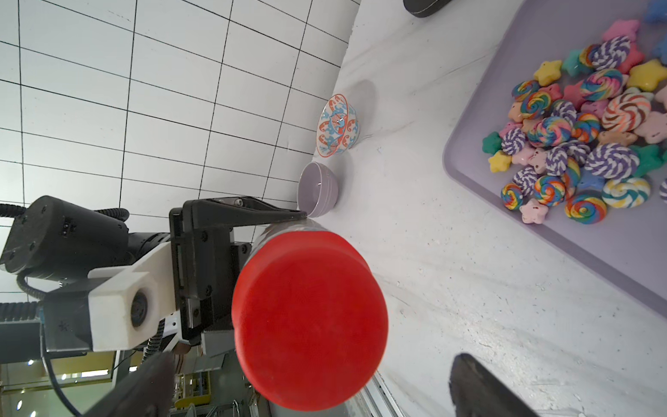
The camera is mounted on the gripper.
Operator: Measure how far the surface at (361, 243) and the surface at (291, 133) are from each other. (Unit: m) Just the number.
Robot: 0.362
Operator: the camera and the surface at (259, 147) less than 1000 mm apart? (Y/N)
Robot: Y
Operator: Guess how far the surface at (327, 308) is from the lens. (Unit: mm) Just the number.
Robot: 114
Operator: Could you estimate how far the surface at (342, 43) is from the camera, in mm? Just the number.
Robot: 722
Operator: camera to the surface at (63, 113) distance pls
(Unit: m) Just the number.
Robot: 0.525
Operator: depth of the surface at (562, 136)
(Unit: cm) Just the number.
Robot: 28.2
